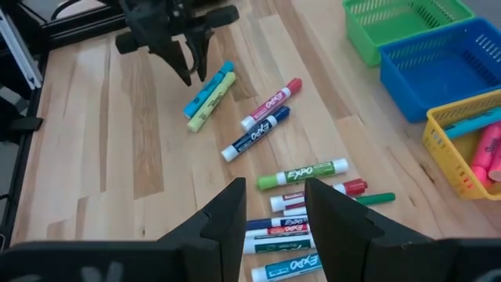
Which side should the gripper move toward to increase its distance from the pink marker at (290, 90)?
Left.

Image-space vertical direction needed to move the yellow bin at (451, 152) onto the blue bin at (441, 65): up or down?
Up.

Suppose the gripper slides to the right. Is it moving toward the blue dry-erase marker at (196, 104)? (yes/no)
No.

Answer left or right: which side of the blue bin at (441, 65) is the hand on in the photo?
Left.

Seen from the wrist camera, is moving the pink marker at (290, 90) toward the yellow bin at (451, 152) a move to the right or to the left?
Right.

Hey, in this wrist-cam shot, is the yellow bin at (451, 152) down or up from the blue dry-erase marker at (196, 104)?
Down.

